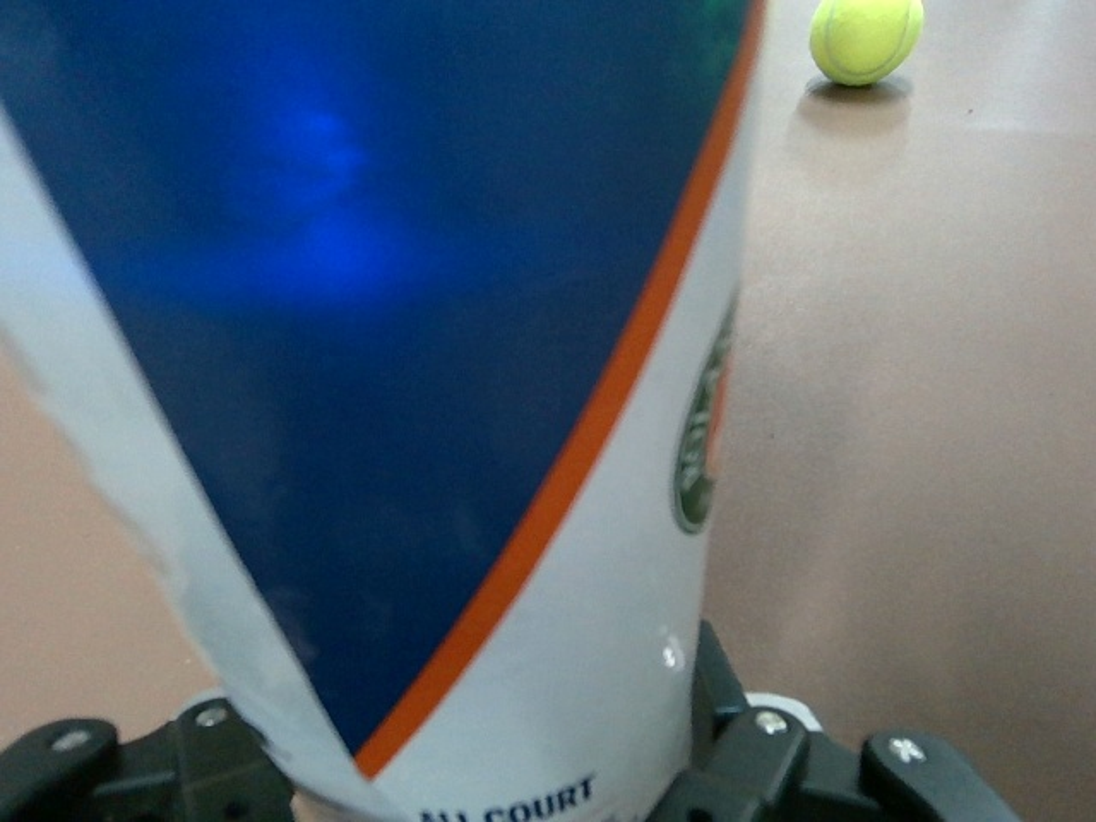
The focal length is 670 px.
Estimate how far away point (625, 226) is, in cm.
6.0
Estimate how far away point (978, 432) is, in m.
0.22
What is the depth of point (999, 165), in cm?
35.5
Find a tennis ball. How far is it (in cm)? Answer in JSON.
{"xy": [862, 38], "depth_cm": 41.8}
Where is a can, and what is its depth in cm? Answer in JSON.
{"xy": [370, 283], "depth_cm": 5.6}
